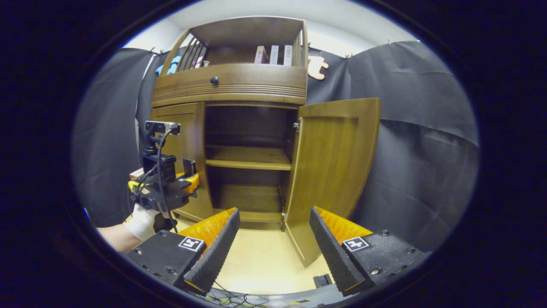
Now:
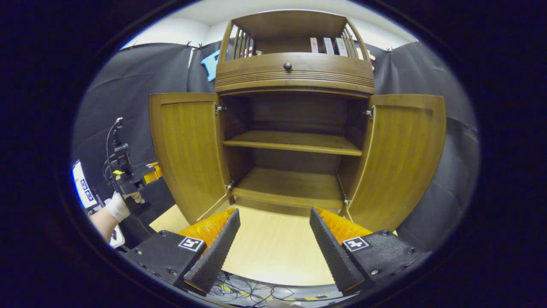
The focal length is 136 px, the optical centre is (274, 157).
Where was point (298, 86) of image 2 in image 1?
[223, 101]
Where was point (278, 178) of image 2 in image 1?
[218, 192]
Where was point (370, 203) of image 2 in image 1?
[302, 218]
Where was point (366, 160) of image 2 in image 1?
[294, 174]
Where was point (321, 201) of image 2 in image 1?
[263, 214]
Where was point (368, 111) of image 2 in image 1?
[296, 123]
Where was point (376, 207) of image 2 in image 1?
[308, 222]
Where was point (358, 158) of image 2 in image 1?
[288, 172]
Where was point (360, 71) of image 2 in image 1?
[292, 81]
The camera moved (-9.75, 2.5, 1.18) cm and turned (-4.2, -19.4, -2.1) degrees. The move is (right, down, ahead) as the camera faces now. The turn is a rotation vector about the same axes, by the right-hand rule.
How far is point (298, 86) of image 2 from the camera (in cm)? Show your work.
In image 1: (223, 101)
Lens distortion: too large to triangulate
Estimated depth: about 36.6 cm
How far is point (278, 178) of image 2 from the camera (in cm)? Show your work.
In image 1: (218, 192)
Lens distortion: too large to triangulate
Estimated depth: about 78.5 cm
